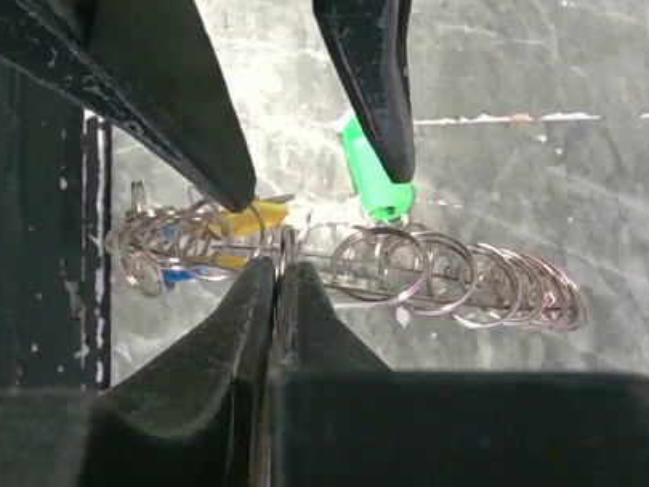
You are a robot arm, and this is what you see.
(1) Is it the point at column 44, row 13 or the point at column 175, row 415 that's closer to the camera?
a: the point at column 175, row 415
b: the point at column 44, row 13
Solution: a
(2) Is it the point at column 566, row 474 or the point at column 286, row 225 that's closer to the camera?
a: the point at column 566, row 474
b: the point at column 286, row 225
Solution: a
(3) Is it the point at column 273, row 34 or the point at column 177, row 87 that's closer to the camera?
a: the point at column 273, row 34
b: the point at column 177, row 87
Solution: b
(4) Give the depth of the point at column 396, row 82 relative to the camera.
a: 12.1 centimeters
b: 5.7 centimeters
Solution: a
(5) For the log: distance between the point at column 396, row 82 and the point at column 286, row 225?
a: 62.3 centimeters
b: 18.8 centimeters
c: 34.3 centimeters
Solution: b
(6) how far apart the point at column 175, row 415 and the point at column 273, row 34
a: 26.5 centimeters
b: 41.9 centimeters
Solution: a
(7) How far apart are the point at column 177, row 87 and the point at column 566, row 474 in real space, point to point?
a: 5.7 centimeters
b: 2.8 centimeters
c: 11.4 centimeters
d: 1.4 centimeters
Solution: c
